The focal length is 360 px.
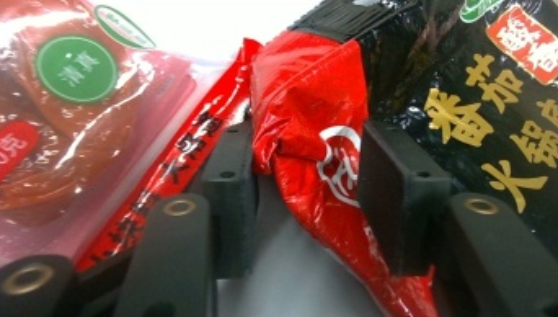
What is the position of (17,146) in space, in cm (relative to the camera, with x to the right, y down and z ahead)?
(-5.9, -0.3, 8.0)

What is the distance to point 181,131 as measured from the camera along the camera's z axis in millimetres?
100

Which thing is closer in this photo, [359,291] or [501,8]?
[359,291]

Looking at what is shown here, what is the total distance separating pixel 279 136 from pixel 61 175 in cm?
5.2

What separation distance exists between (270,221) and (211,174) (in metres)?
0.038

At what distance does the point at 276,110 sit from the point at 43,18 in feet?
0.212

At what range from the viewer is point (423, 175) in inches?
2.89

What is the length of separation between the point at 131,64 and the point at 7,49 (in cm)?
2.7

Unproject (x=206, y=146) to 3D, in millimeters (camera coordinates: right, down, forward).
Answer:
(-19, -3, 95)

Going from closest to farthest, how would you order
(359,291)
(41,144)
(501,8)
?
(41,144) → (359,291) → (501,8)

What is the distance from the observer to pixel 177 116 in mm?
100

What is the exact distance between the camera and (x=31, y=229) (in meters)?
0.080

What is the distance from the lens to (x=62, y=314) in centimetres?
5.2

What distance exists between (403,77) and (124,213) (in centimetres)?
9.3

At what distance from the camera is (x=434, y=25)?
11.9cm

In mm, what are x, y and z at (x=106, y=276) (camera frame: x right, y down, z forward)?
(-31, 21, 63)

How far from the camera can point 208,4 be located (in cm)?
13.2

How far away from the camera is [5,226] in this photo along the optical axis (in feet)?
0.256

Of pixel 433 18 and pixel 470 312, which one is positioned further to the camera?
pixel 433 18

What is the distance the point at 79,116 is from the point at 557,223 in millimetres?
135

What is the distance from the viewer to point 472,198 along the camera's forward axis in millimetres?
72

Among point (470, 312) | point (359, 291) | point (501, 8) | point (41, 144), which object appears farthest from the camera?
point (501, 8)

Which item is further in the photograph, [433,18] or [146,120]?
[433,18]
